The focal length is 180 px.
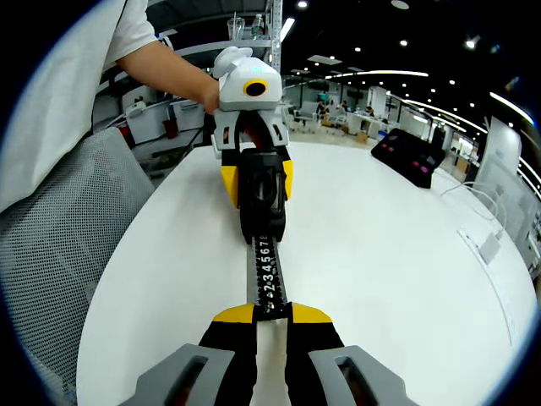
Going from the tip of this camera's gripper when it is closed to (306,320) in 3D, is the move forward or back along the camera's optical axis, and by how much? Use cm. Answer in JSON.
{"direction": "back", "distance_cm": 4.7}

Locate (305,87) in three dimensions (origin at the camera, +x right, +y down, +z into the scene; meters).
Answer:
(1.005, -3.937, 4.490)

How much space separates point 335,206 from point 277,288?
17.1 centimetres

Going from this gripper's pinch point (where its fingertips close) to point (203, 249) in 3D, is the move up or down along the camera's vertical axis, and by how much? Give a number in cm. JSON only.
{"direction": "up", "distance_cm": 2.4}

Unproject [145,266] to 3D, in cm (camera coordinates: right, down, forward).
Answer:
(-13.6, 5.6, 15.0)

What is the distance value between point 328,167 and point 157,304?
0.397 m

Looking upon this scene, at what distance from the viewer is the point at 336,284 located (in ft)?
0.486

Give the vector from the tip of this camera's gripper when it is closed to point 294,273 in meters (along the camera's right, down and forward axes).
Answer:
(0.016, -0.006, 0.036)

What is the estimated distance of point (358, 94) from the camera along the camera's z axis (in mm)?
4265

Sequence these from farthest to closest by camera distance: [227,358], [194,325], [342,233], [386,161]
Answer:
[386,161] > [342,233] > [194,325] > [227,358]

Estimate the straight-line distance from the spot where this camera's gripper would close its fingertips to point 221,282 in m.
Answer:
0.056

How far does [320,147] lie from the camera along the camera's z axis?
0.516 metres

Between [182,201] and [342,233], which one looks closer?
[342,233]

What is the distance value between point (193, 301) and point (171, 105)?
4.349 feet

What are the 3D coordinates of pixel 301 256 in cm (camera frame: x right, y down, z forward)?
(2.9, 4.4, 17.9)

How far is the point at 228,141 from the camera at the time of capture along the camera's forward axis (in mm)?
201

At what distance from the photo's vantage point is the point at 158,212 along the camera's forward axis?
0.766 ft

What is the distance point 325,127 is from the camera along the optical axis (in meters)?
4.473

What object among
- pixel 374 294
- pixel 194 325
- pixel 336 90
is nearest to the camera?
pixel 194 325

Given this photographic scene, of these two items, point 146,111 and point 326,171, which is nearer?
point 326,171

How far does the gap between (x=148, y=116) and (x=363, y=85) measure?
5.911 metres

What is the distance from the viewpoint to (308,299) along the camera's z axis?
138mm

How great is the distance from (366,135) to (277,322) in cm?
464.5

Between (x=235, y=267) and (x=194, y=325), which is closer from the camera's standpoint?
(x=194, y=325)

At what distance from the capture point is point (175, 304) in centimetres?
12.3

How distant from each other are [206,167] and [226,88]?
0.247m

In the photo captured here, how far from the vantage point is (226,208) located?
0.247m
